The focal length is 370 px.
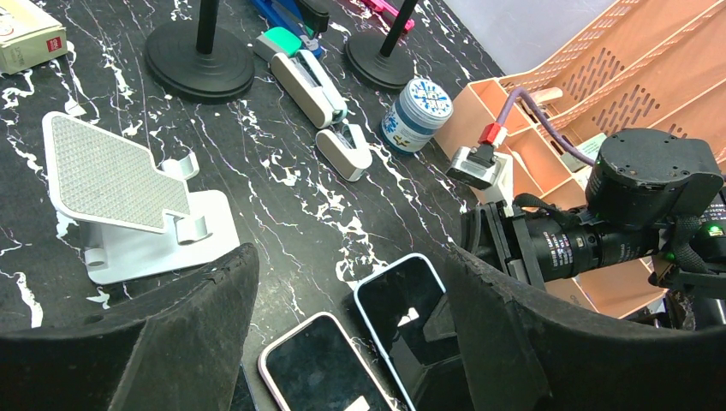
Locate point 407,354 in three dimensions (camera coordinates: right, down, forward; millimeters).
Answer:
(45, 128, 323)

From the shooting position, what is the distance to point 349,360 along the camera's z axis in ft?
1.01

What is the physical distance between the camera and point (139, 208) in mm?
220

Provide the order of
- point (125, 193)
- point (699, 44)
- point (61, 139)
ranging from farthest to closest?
point (699, 44)
point (125, 193)
point (61, 139)

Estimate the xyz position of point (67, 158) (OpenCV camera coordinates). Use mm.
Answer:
(-150, -26, 189)

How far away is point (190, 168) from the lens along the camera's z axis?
270mm

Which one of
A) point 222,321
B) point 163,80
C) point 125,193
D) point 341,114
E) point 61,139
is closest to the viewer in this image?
point 222,321

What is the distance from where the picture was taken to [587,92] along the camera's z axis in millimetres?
630

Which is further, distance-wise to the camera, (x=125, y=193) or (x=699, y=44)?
(x=699, y=44)

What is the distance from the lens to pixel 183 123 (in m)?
0.36

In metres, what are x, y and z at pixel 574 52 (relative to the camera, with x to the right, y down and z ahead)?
(0.345, -0.248, 0.580)

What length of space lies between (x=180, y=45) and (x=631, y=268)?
22.47 inches

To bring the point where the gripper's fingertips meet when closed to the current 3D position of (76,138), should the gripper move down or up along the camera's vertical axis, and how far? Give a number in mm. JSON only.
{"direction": "up", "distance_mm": 57}

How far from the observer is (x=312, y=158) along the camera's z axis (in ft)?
1.35

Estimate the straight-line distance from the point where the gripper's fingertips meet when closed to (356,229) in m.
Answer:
0.24

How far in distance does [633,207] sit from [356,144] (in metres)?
0.26

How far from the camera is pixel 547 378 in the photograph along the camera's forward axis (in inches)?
2.78

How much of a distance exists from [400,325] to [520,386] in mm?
257

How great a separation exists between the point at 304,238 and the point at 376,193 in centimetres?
10.8

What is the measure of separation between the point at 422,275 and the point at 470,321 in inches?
9.51

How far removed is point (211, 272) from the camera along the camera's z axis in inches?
4.31

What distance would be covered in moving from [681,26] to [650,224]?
0.44 m

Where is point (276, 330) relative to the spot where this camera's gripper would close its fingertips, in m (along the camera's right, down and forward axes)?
(-0.064, 0.083, 0.158)

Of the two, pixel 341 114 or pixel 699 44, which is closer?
pixel 341 114

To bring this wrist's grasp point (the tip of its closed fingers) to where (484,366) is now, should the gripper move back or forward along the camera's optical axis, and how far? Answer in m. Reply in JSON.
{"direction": "back", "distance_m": 0.045}

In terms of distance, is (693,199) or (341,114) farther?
(341,114)

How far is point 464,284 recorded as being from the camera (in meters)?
0.12
